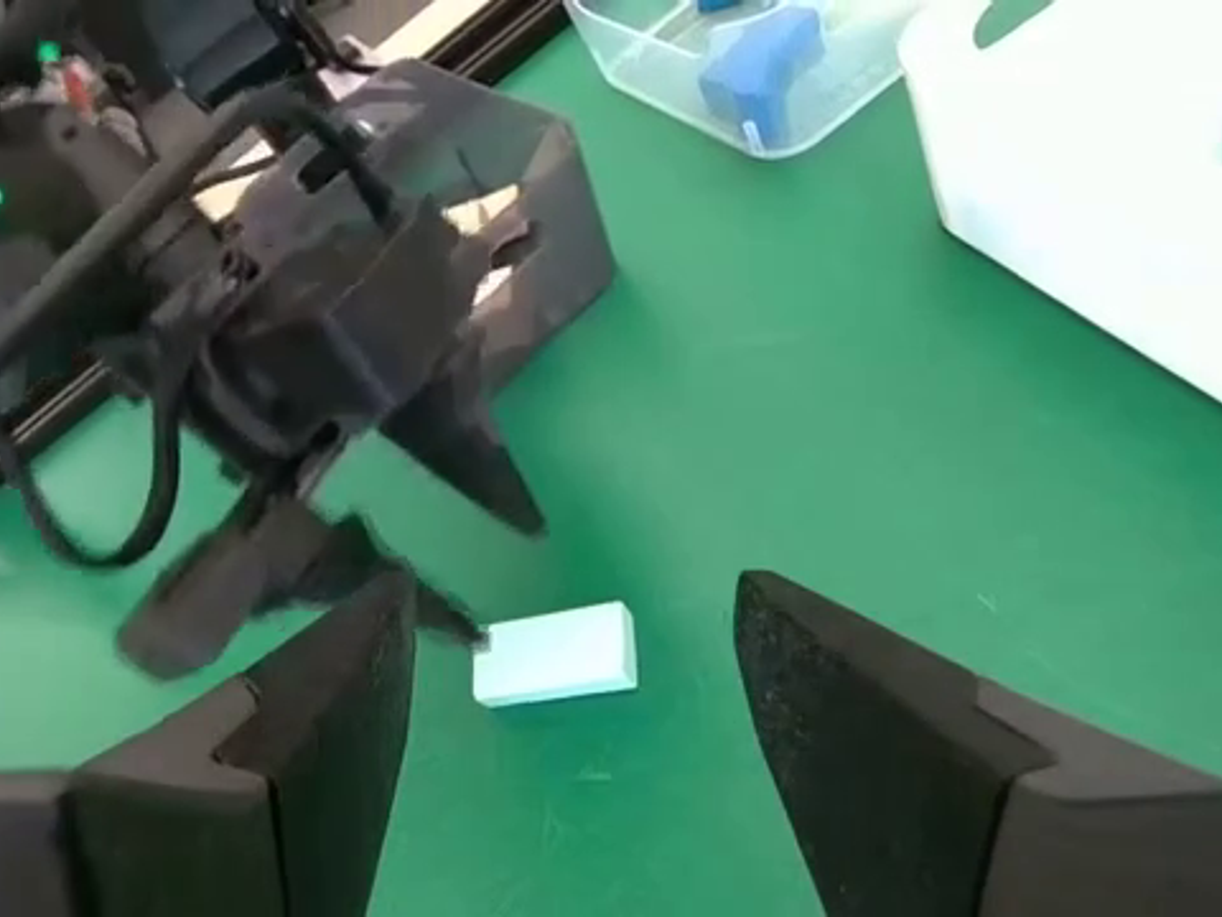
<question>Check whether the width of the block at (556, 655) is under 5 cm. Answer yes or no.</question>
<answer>Yes.</answer>
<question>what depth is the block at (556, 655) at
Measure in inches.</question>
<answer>The estimated depth of the block at (556, 655) from the camera is 12.2 in.</answer>
